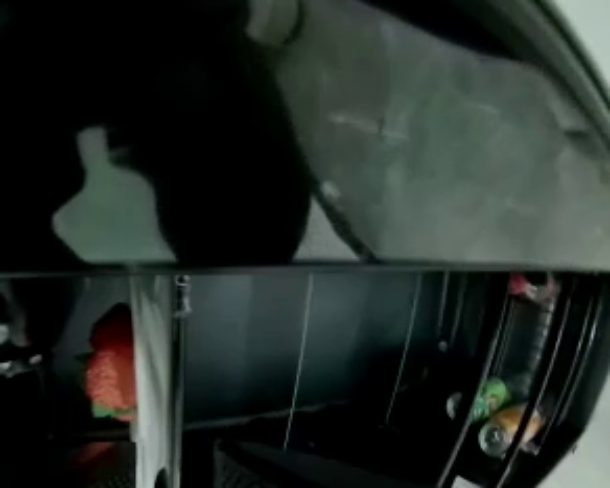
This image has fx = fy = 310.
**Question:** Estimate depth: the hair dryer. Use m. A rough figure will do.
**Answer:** I can't tell, because I don't see any hair dryer.

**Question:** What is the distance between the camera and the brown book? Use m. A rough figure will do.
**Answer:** This image doesn't seem to have a brown book in it.

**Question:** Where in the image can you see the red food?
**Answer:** (x=115, y=366)

